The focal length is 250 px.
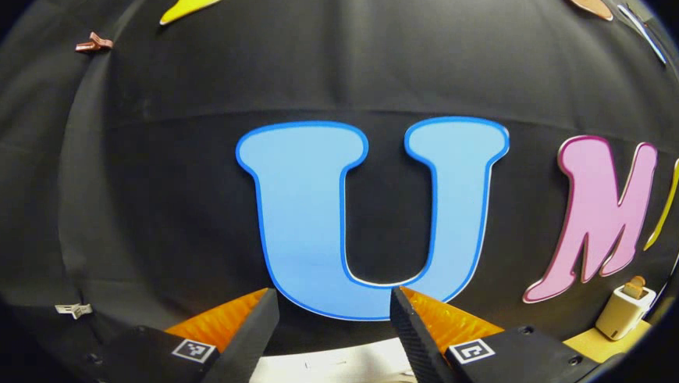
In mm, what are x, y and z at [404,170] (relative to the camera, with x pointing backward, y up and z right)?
(-284, 28, 76)

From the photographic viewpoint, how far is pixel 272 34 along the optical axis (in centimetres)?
28.8

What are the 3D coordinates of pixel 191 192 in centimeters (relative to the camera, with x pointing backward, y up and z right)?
(-33.7, -0.5, -22.7)

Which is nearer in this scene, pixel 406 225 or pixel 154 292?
pixel 406 225

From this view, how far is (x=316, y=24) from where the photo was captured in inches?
10.90

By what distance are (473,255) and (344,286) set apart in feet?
0.580

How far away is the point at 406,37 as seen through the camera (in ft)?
0.851

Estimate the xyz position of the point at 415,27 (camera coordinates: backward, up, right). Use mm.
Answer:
(-255, 246, 104)

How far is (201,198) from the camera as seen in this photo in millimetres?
335

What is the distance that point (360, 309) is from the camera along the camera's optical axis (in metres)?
0.318

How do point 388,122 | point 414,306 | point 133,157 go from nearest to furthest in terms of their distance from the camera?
1. point 414,306
2. point 388,122
3. point 133,157

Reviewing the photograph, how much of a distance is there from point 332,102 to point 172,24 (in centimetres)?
42.8

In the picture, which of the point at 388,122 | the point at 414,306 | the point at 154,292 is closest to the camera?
the point at 414,306

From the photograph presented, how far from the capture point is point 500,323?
0.298m

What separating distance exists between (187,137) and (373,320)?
0.419 metres

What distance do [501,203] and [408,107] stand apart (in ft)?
0.593

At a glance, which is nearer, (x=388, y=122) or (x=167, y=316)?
(x=388, y=122)

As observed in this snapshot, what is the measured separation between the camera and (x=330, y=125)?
28.7 centimetres

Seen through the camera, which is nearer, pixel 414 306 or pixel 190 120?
pixel 414 306

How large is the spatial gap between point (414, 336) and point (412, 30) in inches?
14.28

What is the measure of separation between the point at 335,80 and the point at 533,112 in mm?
271

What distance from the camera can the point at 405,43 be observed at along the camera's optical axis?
0.857 feet

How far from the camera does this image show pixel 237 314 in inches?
4.23
